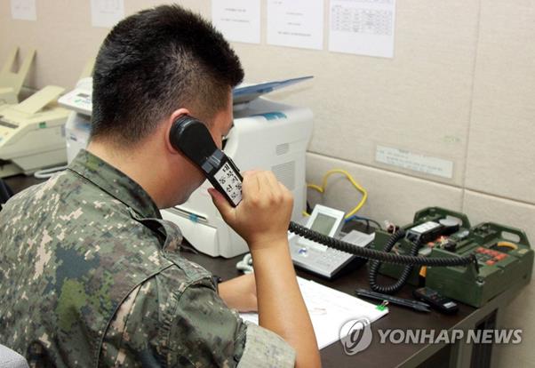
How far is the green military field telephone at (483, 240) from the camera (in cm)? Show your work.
Edge pixels: (397, 241), (530, 278)
Physical size parallel to the image plane: about 32.3 cm
Size in the image = sqrt((530 - 397)^2 + (278 - 241)^2) = 138 px
Focal length: about 650 px
Depth = focal length * physical size / size in the image = 650 * 32.3 / 138 = 152.1 cm
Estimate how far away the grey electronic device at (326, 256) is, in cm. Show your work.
Edge pixels: (343, 211), (299, 267)
Physical size parallel to the image plane: about 17.8 cm
Size in the image = sqrt((343 - 299)^2 + (267 - 211)^2) = 71 px
Depth = focal length * physical size / size in the image = 650 * 17.8 / 71 = 163.0 cm
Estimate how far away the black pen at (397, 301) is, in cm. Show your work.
Edge pixels: (355, 291), (430, 309)
Physical size parallel to the image plane: about 16.8 cm
Size in the image = sqrt((430 - 355)^2 + (309 - 291)^2) = 77 px
Depth = focal length * physical size / size in the image = 650 * 16.8 / 77 = 141.8 cm
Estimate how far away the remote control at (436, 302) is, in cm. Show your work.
Edge pixels: (415, 290), (457, 312)
Physical size parallel to the image plane: about 10.4 cm
Size in the image = sqrt((457 - 415)^2 + (312 - 290)^2) = 47 px
Depth = focal length * physical size / size in the image = 650 * 10.4 / 47 = 143.8 cm
